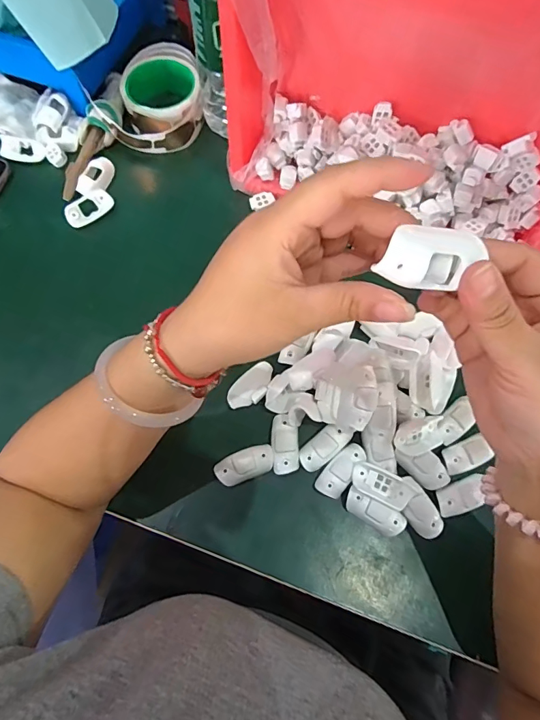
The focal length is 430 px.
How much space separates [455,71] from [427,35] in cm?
4.2

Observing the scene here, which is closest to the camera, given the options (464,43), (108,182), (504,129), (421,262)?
(421,262)

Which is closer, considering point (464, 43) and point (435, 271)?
point (435, 271)

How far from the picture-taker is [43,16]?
406mm

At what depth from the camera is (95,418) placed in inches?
10.64

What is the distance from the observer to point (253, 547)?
384mm

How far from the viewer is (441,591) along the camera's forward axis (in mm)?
362

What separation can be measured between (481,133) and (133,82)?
0.398 m

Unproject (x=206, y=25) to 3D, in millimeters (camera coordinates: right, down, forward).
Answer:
(-60, -317, 411)

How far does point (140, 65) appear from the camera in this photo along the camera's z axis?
516 millimetres

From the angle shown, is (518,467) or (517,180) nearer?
(518,467)

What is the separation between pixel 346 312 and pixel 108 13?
1.520 feet

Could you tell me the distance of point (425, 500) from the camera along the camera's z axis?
364mm

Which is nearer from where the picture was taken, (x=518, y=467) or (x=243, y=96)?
(x=518, y=467)

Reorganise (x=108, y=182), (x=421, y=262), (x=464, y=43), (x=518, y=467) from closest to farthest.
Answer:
(x=421, y=262)
(x=518, y=467)
(x=464, y=43)
(x=108, y=182)

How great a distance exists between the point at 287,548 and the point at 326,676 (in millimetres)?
125

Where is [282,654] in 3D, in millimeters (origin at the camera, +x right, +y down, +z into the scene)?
(8, 184, 272)

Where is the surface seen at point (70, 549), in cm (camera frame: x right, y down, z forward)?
(-14.0, 13.3, 30.5)

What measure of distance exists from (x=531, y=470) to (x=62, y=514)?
29.4cm

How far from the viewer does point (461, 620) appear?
35.3 cm

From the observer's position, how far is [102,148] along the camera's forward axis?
52.3 centimetres

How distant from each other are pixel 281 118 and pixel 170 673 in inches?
19.39

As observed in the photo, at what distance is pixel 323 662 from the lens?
275mm
